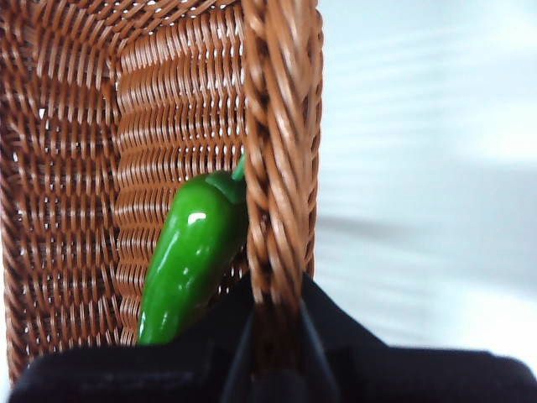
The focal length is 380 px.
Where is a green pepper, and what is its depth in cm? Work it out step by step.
Position in the image: (189, 256)
Opposite edges: (158, 238), (230, 265)
Apparent size = sqrt((230 - 158)^2 + (265 - 238)^2) = 77 px
Real size ≈ 3.0 cm
Distance = focal length * real size / apparent size = 380 * 3.0 / 77 = 14.8 cm
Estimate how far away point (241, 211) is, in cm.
14.2
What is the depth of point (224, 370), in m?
0.070
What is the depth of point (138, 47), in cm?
22.3
